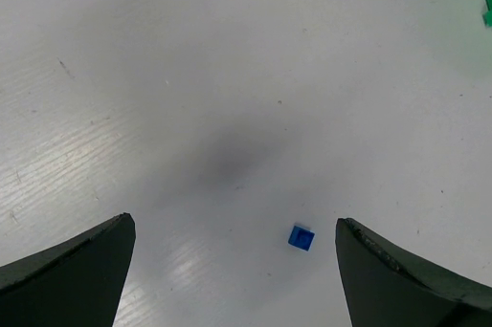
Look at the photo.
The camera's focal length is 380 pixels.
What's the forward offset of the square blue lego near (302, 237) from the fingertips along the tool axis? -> 8.0 cm.
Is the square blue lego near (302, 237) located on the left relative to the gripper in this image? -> no
